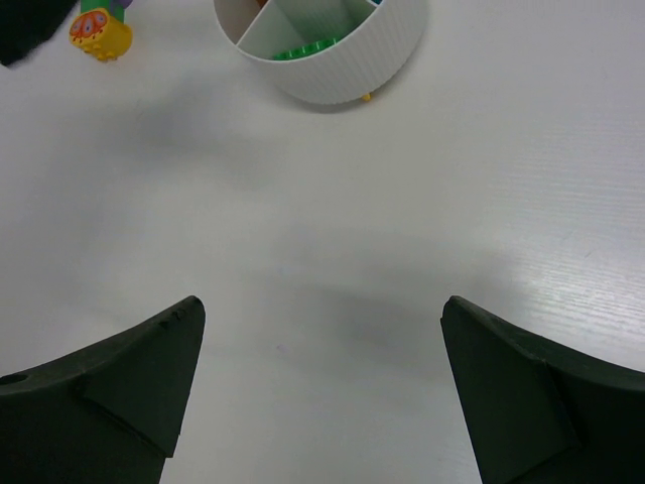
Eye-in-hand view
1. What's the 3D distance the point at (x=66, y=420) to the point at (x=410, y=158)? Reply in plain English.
Close to 0.289 m.
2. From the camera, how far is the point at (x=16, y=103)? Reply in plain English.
Somewhere near 0.527 m.
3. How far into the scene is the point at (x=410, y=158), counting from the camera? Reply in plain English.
I'd estimate 0.316 m.
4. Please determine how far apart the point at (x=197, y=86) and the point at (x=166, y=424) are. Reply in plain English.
Looks like 0.378 m.
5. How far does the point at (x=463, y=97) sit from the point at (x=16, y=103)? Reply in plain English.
Roughly 0.574 m.
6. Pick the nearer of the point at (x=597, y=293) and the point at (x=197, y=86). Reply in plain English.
The nearer one is the point at (x=597, y=293).
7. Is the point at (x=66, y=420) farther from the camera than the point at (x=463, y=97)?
nope
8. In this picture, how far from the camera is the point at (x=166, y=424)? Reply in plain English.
The point at (x=166, y=424) sits about 0.112 m away.
